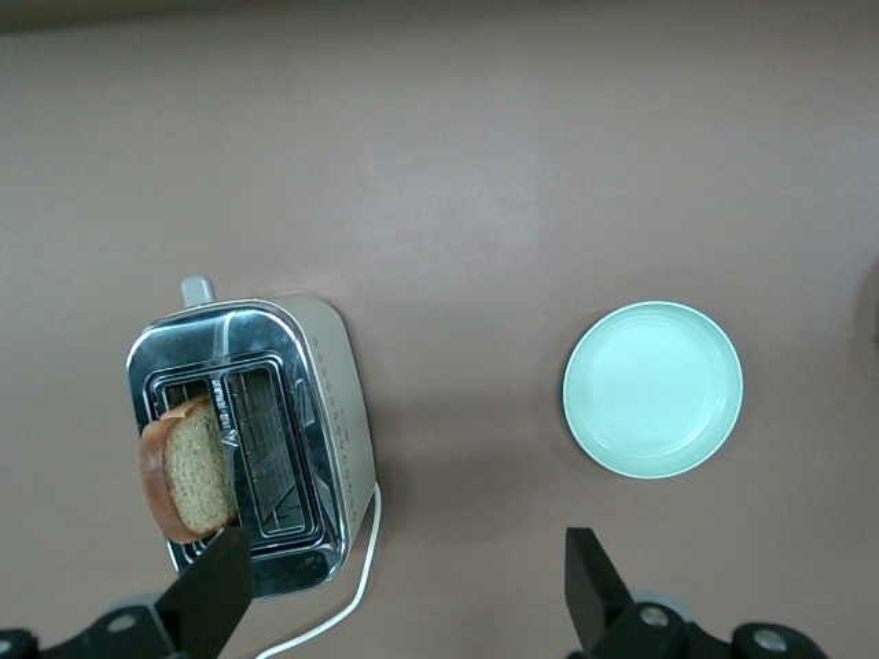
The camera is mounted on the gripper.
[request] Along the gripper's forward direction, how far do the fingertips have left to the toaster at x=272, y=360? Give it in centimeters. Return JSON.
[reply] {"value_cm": 26.3}
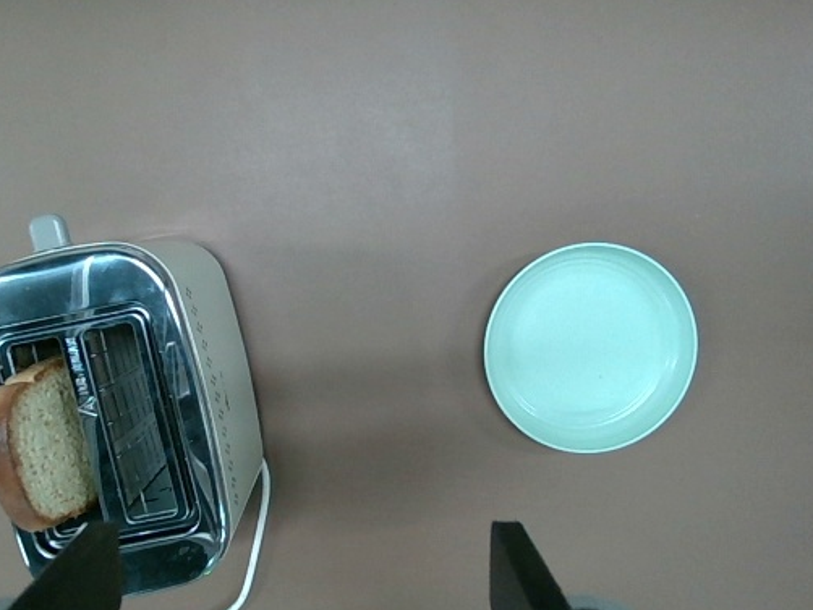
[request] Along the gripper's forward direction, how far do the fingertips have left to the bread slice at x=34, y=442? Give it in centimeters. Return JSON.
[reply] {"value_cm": 23.8}
